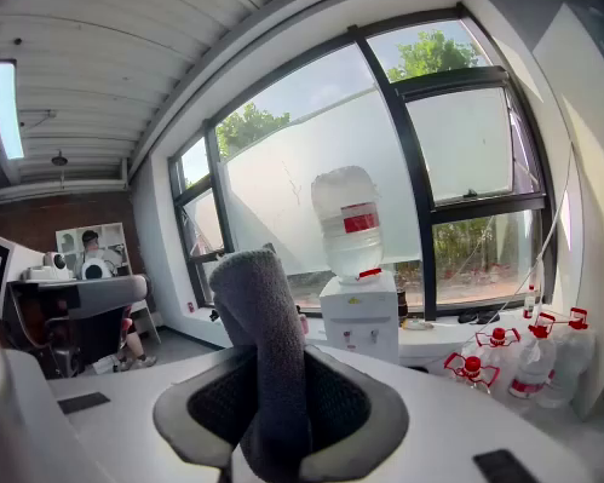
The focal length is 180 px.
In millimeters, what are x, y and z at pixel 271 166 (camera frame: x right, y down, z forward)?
(-257, -664, 1554)

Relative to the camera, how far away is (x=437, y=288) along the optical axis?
113.1cm

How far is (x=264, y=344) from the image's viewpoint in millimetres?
82

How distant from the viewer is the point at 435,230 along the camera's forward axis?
1059 mm

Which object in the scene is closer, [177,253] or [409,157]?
[409,157]

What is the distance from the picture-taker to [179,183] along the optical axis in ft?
7.201

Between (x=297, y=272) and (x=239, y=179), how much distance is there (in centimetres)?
108.0

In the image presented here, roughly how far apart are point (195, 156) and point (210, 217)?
828mm

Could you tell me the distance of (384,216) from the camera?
121.1cm

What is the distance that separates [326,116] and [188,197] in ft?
6.008

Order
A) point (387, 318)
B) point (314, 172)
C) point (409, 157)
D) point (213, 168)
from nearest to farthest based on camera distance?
point (387, 318)
point (409, 157)
point (314, 172)
point (213, 168)

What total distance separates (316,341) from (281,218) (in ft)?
3.390

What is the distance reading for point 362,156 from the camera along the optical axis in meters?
1.214

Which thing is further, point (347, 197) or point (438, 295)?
point (438, 295)

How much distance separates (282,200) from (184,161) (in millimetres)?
1693

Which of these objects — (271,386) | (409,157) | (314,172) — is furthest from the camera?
(314,172)

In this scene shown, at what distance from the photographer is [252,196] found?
1.693 meters

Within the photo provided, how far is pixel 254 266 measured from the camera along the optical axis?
9.5 cm

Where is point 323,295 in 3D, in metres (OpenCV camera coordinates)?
(0.093, 0.225, 0.740)

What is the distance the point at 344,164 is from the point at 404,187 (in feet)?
1.449

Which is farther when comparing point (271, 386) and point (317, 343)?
point (317, 343)

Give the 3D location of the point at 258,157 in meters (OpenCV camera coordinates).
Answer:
(-0.387, -0.775, 1.595)

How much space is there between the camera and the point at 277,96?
1409 mm
